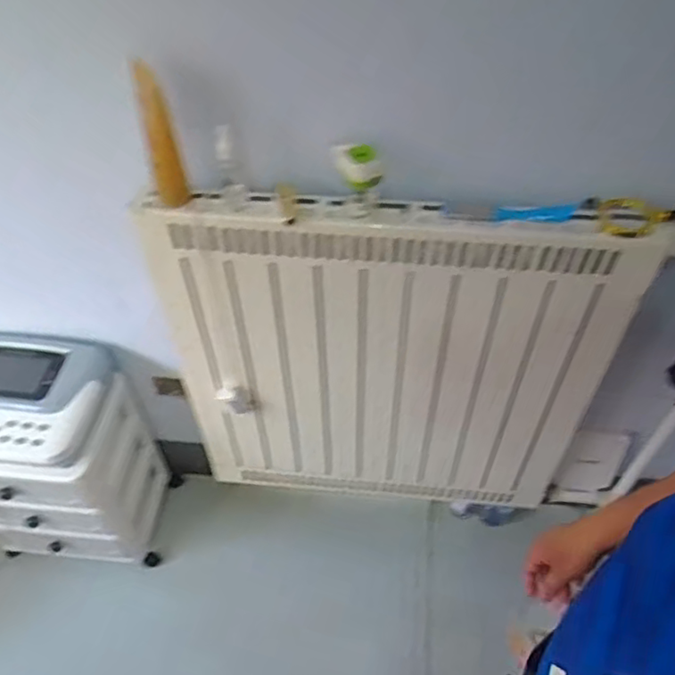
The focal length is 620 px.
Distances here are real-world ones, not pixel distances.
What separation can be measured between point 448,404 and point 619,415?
0.369m

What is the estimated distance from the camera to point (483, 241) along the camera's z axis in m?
0.840

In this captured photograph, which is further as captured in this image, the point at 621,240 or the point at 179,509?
the point at 179,509

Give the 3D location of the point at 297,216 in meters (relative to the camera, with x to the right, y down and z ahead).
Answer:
(-0.054, -0.160, 0.833)

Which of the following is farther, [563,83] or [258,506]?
[258,506]

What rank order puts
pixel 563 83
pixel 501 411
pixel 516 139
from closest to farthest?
pixel 563 83 → pixel 516 139 → pixel 501 411

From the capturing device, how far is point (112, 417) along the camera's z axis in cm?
129.7

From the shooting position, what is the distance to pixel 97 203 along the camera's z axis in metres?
1.054

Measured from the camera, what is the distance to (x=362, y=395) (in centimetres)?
115.9

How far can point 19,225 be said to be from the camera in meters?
1.109

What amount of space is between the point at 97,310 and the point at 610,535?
1.002 metres

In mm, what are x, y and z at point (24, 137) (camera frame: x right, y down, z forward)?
(-492, -312, 990)

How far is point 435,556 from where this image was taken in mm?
1453

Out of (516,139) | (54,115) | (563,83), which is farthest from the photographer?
(54,115)

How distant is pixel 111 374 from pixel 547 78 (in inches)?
39.85

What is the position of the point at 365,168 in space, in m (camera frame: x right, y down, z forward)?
(0.036, -0.216, 0.812)

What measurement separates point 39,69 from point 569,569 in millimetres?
943

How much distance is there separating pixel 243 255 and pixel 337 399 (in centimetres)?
39.1

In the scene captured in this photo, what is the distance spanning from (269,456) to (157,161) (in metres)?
0.679

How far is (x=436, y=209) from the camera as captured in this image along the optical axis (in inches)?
33.63

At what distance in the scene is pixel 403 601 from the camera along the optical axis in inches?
55.61

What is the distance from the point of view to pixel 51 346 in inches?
47.23

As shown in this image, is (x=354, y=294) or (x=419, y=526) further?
(x=419, y=526)
